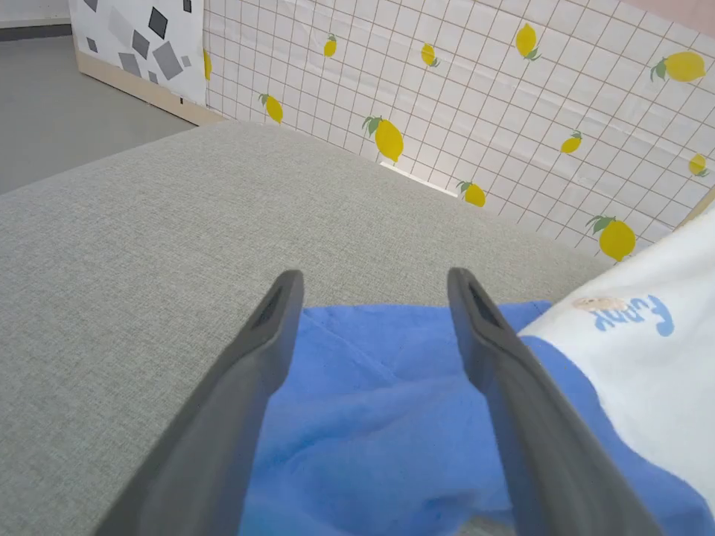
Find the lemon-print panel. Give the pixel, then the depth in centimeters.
x=480, y=90, 77.8 cm

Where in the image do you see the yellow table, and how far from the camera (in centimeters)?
This image doesn't seem to have a yellow table in it.

